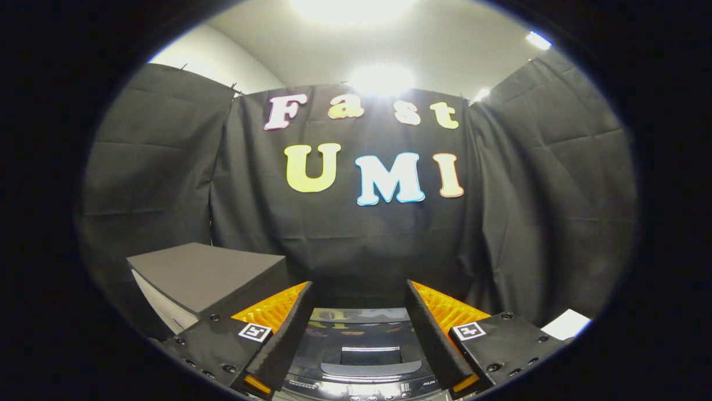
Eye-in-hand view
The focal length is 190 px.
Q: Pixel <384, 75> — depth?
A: 81 in or so.
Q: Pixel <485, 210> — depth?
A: 33 in or so.
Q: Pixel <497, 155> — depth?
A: 34 in or so.
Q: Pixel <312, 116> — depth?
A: 43 in or so.
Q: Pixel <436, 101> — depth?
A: 44 in or so.
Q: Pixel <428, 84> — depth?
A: 81 in or so.
